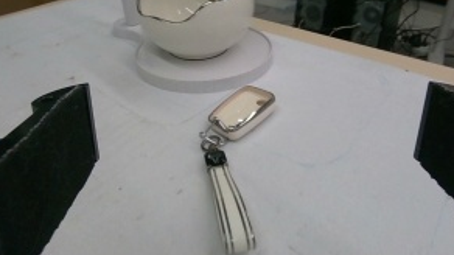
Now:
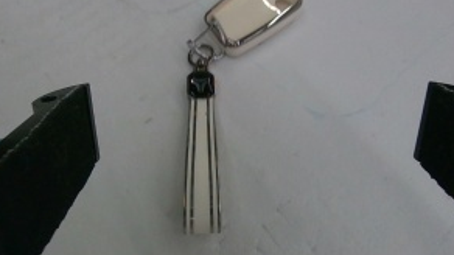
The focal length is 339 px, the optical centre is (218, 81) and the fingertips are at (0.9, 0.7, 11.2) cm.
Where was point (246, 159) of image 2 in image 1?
[263, 203]
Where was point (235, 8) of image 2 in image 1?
[229, 109]
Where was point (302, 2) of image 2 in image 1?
[275, 98]
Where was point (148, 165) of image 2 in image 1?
[186, 221]
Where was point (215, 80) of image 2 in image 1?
[225, 154]
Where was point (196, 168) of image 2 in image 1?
[228, 211]
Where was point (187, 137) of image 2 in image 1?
[214, 194]
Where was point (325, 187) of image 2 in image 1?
[330, 211]
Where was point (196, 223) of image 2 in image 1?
[235, 241]
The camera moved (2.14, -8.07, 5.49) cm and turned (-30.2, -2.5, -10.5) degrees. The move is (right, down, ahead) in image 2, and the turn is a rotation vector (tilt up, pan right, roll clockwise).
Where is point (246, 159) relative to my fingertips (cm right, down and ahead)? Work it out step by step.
In image 1: (263, 203)
Lens distortion: small
Corrected for the turn = (263, 203) rotated by (30.2, 2.5, 10.5) degrees = (270, 27)
Shift in y = 27 - 159 = -132 px
Pixels from centre = 27 - 81 = -54 px
Depth = (focal length · move down - pixels from centre · move ahead) / shift = (339 · (-8.07) - (-54) · 5.49) / (-132) = (-2735.73 - (-296.46)) / (-132) = -2439.27 / (-132) = 18.5 cm
Right of the camera = (x - centre x) · depth / focal length = (246 - 218) · 18.5 / 339 = 1.5 cm
Down from the camera = (y - centre y) · depth / focal length = (159 - 81) · 18.5 / 339 = 4.3 cm
Offset = (right, down, depth) - fingertips = (1.5, 4.3, 18.5) - (0.9, 0.7, 11.2) = (0.6, 3.6, 7.3) cm
Between the fingers? no
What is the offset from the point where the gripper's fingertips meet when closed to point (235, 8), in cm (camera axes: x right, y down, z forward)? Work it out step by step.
In image 1: (229, 109)
Lens distortion: small
Corrected for the turn = (229, 109) rotated by (30.2, 2.5, 10.5) degrees = (258, -76)
Shift in y = -76 - 8 = -84 px
Pixels from centre = -76 - 81 = -157 px
Depth = (focal length · move down - pixels from centre · move ahead) / shift = (339 · (-8.07) - (-157) · 5.49) / (-84) = (-2735.73 - (-861.93)) / (-84) = -1873.8 / (-84) = 22.3 cm
Right of the camera = (x - centre x) · depth / focal length = (235 - 218) · 22.3 / 339 = 1.1 cm
Down from the camera = (y - centre y) · depth / focal length = (8 - 81) · 22.3 / 339 = -4.8 cm
Offset = (right, down, depth) - fingertips = (1.1, -4.8, 22.3) - (0.9, 0.7, 11.2) = (0.2, -5.5, 11.1) cm
Between the fingers? no
